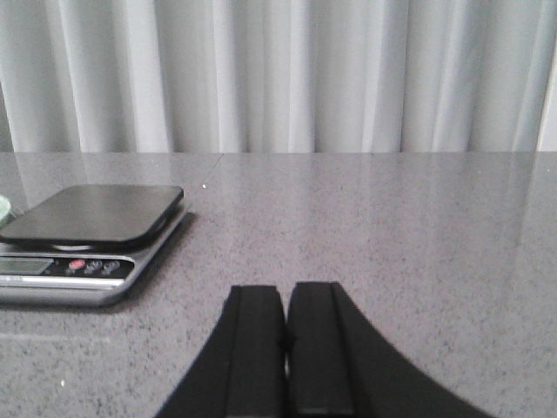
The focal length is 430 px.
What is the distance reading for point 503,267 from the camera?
380 mm

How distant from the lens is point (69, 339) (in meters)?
0.296

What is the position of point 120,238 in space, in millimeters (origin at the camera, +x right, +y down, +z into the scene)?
(-131, 33, 362)

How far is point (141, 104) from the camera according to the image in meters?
0.788

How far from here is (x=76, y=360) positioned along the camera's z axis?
276 millimetres

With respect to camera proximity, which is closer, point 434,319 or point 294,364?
point 294,364

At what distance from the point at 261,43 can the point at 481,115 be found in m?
0.412

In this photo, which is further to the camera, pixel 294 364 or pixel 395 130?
pixel 395 130

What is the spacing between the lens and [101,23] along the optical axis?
760 mm

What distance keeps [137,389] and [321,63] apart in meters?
0.631

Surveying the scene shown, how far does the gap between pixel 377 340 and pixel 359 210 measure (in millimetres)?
441

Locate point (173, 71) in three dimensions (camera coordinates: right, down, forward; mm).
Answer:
(-184, -229, 775)

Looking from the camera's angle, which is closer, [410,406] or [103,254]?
[410,406]

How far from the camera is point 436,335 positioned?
294mm

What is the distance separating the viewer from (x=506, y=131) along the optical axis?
77.5 cm

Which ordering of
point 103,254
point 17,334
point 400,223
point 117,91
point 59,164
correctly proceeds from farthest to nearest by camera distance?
1. point 117,91
2. point 59,164
3. point 400,223
4. point 103,254
5. point 17,334

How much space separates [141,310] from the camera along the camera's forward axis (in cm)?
32.5

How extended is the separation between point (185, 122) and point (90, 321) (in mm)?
552

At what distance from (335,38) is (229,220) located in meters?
0.416

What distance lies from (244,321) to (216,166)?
634 mm

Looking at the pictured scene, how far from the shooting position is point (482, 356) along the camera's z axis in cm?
27.4

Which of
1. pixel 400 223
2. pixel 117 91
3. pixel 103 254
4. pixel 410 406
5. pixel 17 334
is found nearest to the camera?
pixel 410 406

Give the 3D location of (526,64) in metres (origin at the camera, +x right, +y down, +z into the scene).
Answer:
(0.424, -0.226, 0.729)
